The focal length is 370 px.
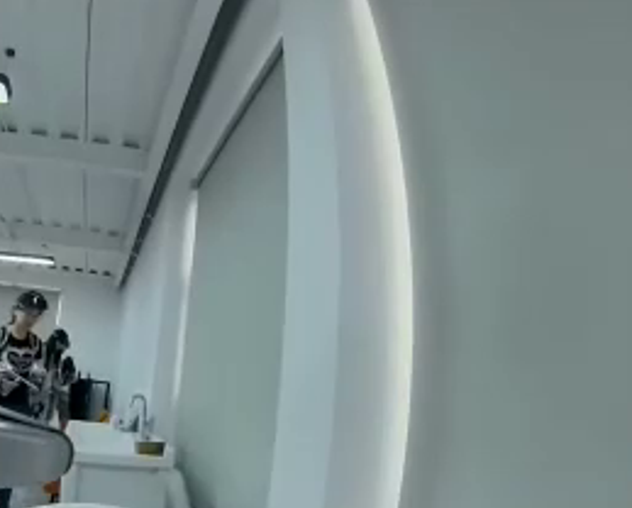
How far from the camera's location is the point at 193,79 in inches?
82.62

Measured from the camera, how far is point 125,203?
10.691 ft

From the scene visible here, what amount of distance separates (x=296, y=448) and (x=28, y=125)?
280.3cm

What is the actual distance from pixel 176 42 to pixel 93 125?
3.105 ft

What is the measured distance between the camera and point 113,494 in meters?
1.122

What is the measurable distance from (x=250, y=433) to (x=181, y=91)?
72.27 inches

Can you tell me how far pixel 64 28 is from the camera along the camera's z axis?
157.3cm

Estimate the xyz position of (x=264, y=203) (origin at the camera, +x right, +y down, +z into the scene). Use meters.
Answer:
(-0.204, -0.210, 1.570)

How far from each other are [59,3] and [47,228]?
260.4cm

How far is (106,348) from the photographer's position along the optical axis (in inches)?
133.73

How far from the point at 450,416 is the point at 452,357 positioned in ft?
0.332

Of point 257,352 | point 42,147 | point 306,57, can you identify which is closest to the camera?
point 306,57

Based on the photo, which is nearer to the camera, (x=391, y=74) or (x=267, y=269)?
(x=391, y=74)

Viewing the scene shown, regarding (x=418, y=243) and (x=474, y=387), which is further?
(x=418, y=243)

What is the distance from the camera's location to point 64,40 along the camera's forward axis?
163.5 cm

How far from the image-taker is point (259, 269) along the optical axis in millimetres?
1480

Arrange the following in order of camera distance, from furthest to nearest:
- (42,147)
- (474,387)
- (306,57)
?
(42,147)
(306,57)
(474,387)

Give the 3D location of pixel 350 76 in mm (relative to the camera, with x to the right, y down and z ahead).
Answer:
(103, -439, 961)

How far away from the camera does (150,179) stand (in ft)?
8.880

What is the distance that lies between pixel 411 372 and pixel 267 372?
0.633 m

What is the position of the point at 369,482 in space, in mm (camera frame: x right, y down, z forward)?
(127, 411, 638)

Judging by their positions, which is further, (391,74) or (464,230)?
(391,74)

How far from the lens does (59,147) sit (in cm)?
229.2
